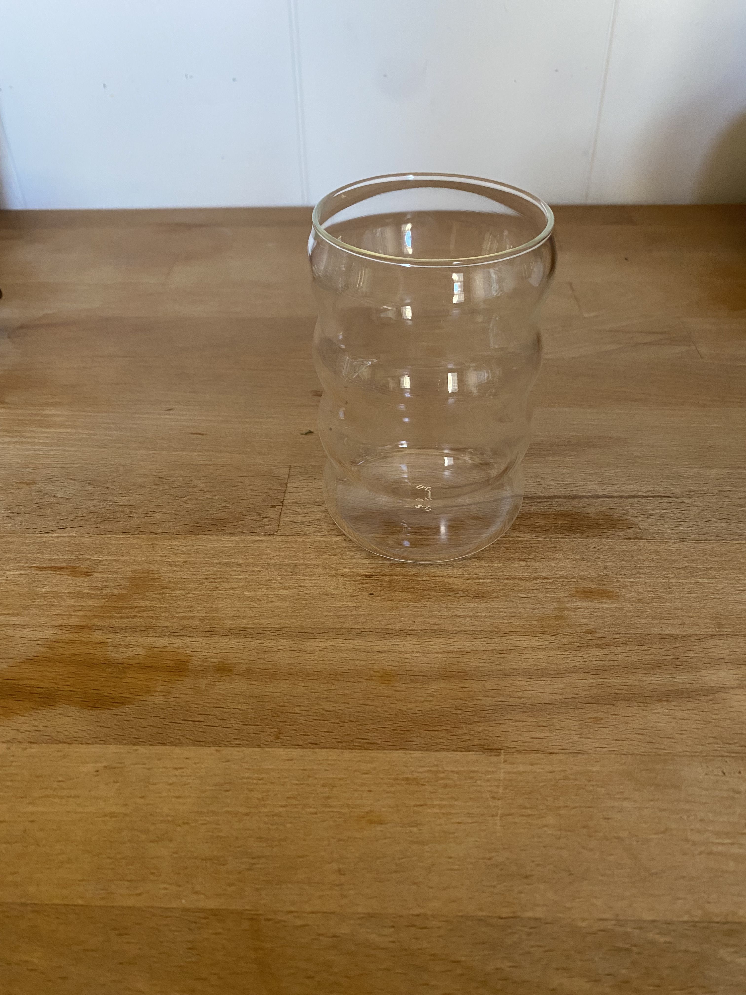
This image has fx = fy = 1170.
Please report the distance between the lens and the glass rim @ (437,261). Estimated at 0.34 m.
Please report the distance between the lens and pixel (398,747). Estimated at 0.34 m.
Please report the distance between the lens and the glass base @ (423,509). Estimated at 0.41 m.
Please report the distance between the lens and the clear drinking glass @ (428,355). Estimated at 0.42 m.
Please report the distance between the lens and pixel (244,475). Estimated at 0.44 m.
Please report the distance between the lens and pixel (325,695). Estimated at 0.35 m.
